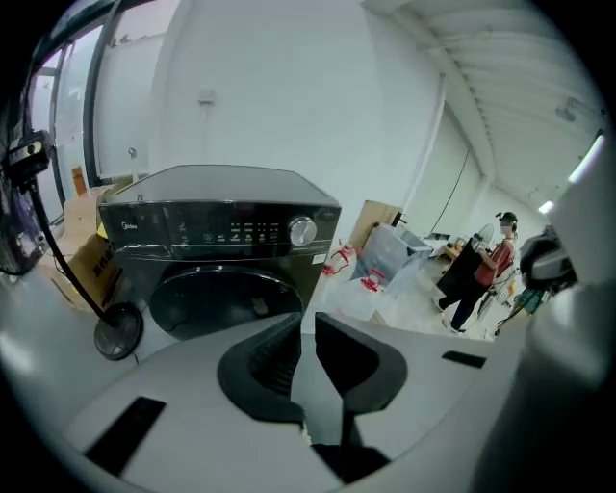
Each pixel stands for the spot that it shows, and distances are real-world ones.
**Question:** The spot at x=262, y=190 to the spot at x=309, y=313, how far?
**Answer:** Estimated: 62.7 centimetres.

**Question:** Which is farther from the spot the photo was taken from, the spot at x=397, y=194 or the spot at x=309, y=313?
**Answer:** The spot at x=397, y=194 lies farther out.

**Question:** The spot at x=397, y=194 from the spot at x=316, y=161, distance?
**Answer:** Best guess: 99.4 centimetres.

